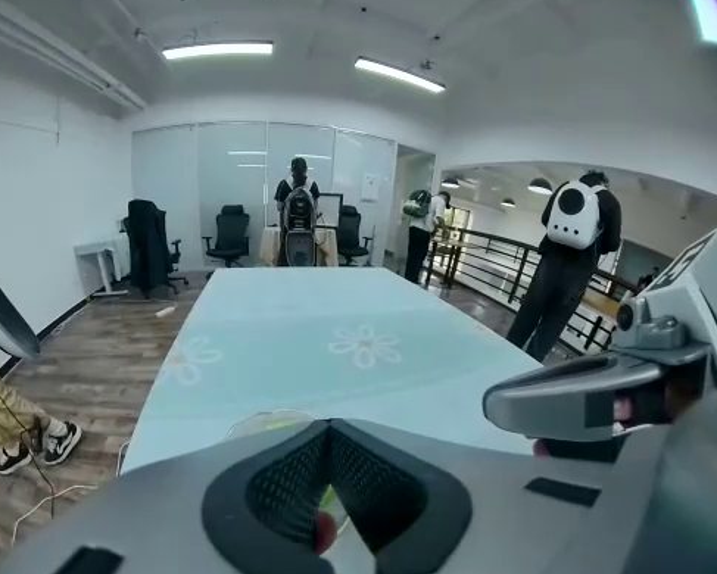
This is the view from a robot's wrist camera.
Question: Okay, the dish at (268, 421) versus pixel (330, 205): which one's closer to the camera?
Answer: dish at (268, 421)

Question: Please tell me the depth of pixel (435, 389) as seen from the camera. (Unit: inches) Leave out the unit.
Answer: 13.8

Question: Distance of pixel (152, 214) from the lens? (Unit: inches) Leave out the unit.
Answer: 67.0

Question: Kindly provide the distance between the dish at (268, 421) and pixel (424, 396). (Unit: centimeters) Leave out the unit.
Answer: 24.3

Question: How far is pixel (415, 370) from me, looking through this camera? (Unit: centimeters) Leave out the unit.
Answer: 39.7

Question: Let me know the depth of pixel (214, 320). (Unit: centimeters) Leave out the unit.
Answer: 45.8

